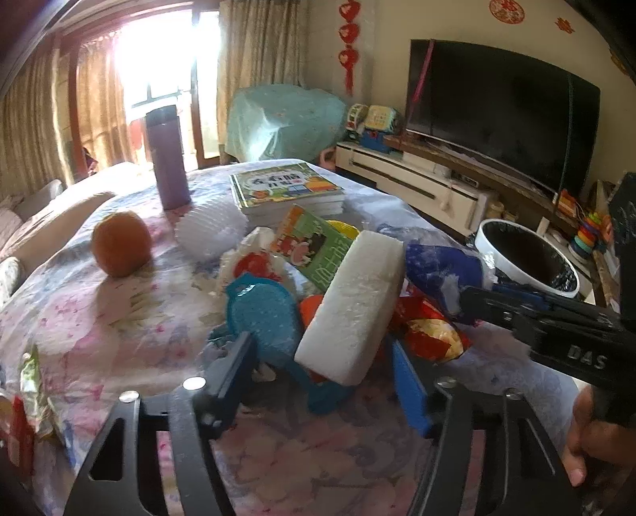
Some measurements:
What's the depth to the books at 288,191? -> 349mm.
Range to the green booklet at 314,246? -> 193mm.
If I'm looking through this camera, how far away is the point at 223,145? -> 2029mm.
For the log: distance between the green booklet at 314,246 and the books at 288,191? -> 191mm.
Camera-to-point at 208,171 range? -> 523mm.
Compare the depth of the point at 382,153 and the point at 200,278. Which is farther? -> The point at 382,153.
